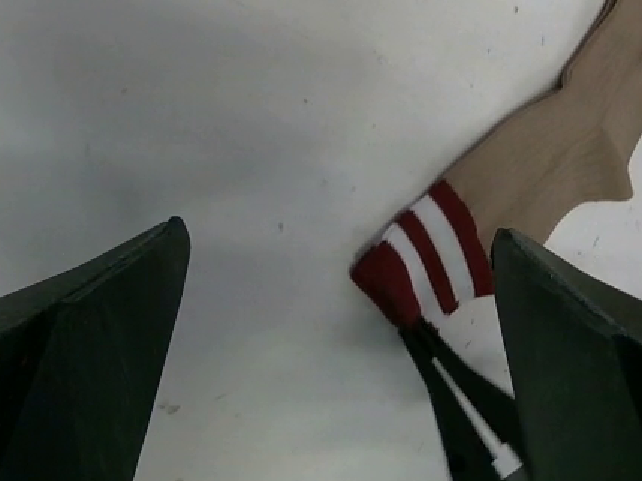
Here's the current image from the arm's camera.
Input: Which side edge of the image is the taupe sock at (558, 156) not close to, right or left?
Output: Left
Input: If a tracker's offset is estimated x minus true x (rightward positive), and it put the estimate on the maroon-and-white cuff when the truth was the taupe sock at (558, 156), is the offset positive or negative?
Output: Negative
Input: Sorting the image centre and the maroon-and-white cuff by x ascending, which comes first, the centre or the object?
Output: The centre
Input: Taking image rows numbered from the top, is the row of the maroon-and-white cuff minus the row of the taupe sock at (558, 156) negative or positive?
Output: Positive
